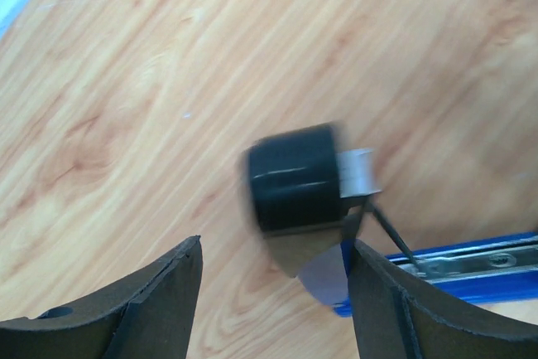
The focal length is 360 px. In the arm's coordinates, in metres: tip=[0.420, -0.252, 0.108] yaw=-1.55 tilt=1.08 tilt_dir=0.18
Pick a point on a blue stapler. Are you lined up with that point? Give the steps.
Blue stapler: pixel (490, 265)
Spot straight below the gripper: (311, 251)
Error right in the image ≈ 0.099 m
Error up in the image ≈ -0.008 m
Image right, in the arm's axes = (cos(yaw), sin(yaw)) = (cos(-1.55), sin(-1.55)) = (0.021, -1.000)
Image up, in the arm's axes = (-sin(yaw), cos(yaw)) = (1.000, 0.021)
Move = error right * image right + error up * image up = 0.099 * (0.021, -1.000) + (-0.008) * (1.000, 0.021) = (-0.006, -0.099) m
Goal = tip + move = (0.420, -0.252) + (-0.006, -0.099) = (0.414, -0.351) m
Length of the move = sqrt((-0.006)^2 + (-0.099)^2) = 0.099 m
Lined up (within 0.02 m)? 0.099 >= 0.02, so no
